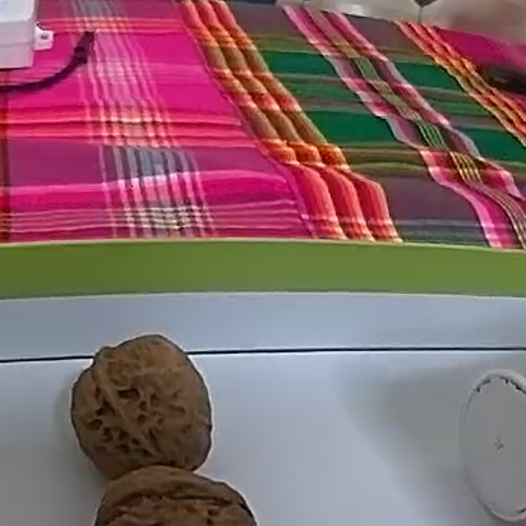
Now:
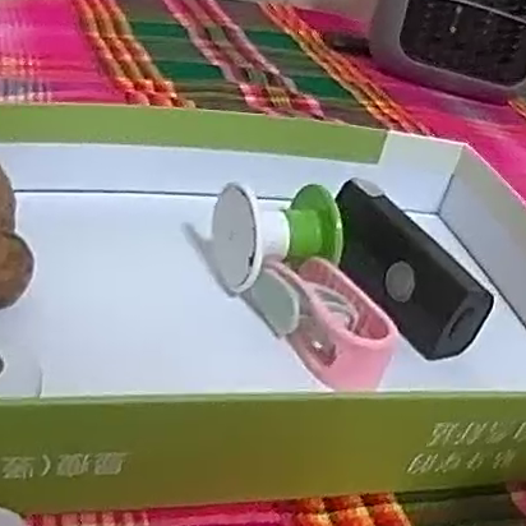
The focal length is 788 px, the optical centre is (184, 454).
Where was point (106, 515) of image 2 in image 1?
out of view
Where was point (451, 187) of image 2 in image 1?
out of view
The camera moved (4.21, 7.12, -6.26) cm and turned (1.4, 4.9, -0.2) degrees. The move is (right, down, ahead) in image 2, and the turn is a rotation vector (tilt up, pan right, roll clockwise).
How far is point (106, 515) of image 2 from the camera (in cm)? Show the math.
Same point in image 1: out of view, so can't triangulate
Depth by eye ≈ 17.4 cm
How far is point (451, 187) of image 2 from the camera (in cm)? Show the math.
Same point in image 1: out of view, so can't triangulate
Depth by eye ≈ 29.1 cm
